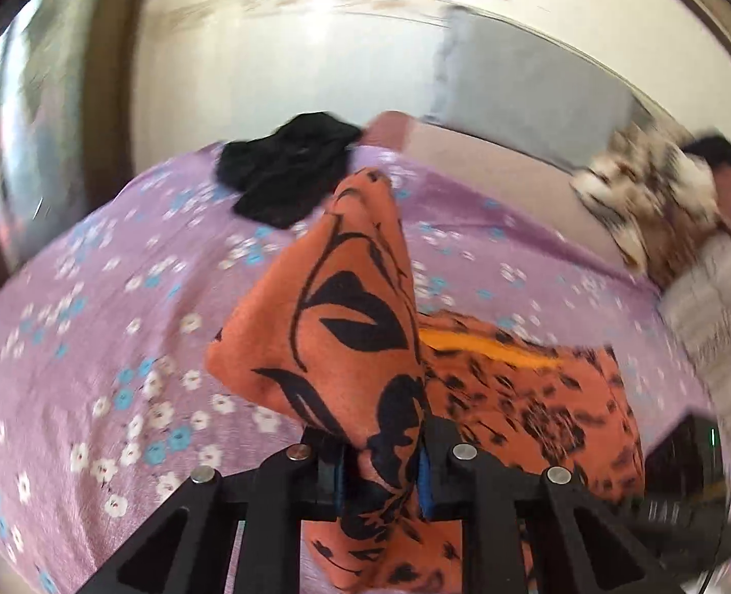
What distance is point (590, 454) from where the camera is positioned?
203mm

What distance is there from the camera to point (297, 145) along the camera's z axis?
0.594 metres

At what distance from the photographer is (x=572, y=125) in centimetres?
54.2

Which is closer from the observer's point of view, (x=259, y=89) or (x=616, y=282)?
(x=616, y=282)

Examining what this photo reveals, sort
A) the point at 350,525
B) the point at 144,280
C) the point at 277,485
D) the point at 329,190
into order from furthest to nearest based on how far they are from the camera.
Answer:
the point at 329,190, the point at 144,280, the point at 350,525, the point at 277,485

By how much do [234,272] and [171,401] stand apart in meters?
0.189

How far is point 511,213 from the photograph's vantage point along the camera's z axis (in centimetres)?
52.4

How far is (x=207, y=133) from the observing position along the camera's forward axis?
0.820 m

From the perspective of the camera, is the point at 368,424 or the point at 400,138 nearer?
the point at 368,424

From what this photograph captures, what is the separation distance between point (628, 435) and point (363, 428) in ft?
1.025

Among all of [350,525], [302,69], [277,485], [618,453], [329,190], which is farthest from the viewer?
[302,69]

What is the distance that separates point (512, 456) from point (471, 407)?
0.056 metres

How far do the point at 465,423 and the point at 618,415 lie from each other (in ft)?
0.613

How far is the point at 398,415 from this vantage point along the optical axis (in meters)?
0.081

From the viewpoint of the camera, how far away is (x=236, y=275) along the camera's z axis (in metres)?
0.354

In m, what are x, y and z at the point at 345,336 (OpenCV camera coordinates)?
(-0.005, 0.011, 0.083)

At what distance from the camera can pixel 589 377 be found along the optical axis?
0.279m

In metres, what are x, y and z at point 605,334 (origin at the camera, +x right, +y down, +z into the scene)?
(0.402, 0.058, 0.409)

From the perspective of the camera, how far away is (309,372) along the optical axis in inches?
3.15

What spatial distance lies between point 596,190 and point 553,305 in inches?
12.08

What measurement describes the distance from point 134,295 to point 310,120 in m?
0.508

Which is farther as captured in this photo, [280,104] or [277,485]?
[280,104]

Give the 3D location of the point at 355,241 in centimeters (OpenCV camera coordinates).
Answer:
(-0.3, -1.7, 9.7)
